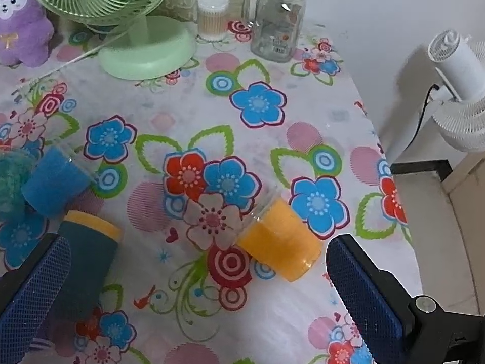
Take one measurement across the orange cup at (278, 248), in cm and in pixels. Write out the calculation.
Actual size ≈ 5.6 cm
Edges: (263, 264), (303, 222)
Apparent size = √((303 − 263)² + (264 − 222)²) = 58 px
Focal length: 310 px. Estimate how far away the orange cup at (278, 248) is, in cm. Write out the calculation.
Distance = focal length × actual size / apparent size = 310 × 5.6 / 58 = 29.9 cm
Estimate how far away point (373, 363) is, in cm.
23.9
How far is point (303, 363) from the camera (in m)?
0.251
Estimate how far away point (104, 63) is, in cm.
50.5
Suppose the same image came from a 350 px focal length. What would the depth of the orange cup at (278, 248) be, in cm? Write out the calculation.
Distance = focal length × actual size / apparent size = 350 × 5.6 / 58 = 33.8 cm
